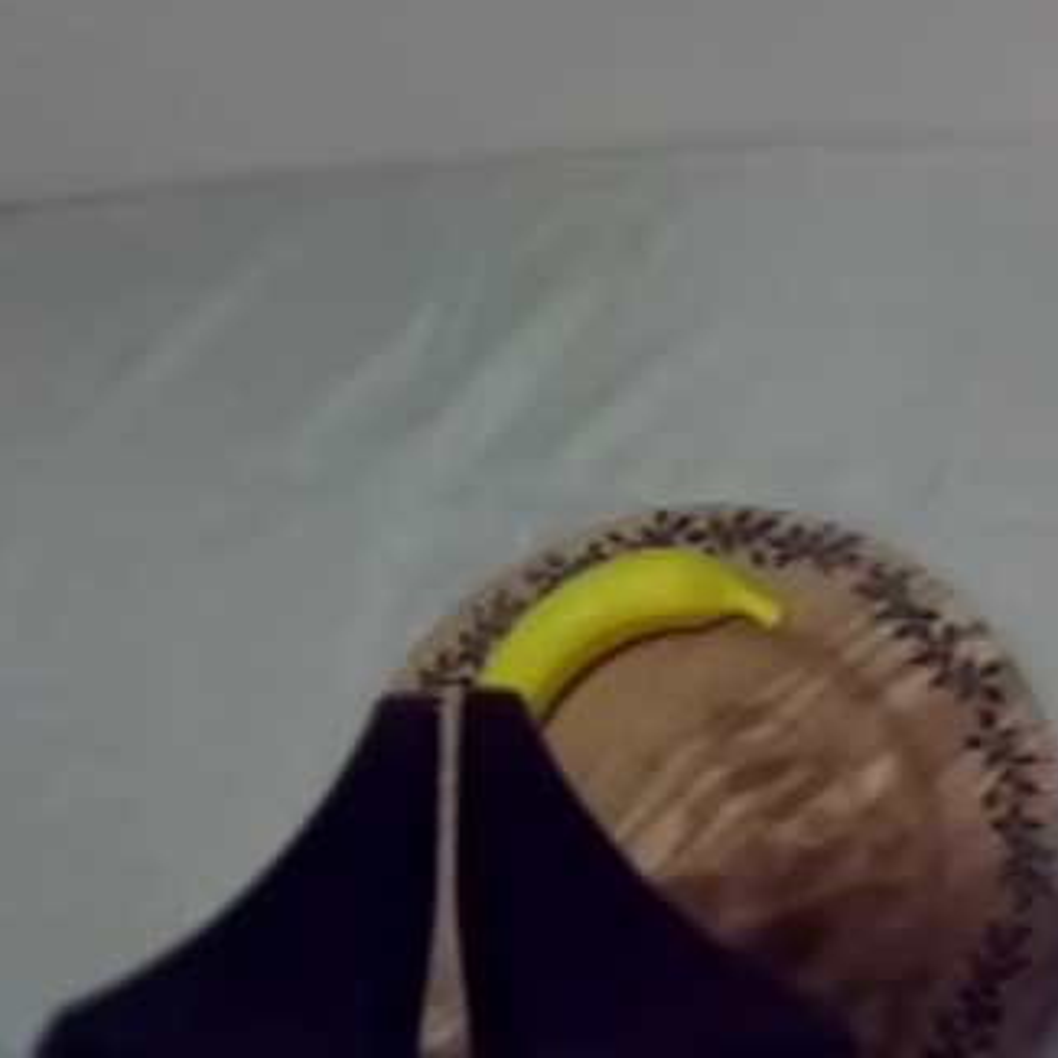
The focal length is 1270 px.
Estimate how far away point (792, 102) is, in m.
0.612
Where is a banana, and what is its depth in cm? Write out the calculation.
Position in the image: (659, 587)
Edge pixels: (483, 673), (732, 576)
Span in pixels = √((732 - 483)² + (673 - 576)²) = 267 px
True span ≈ 10.8 cm
Distance = focal length × true span / span in pixels = 1270 × 10.8 / 267 = 51.4 cm
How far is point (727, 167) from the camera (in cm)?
64.1
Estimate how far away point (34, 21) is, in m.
0.719
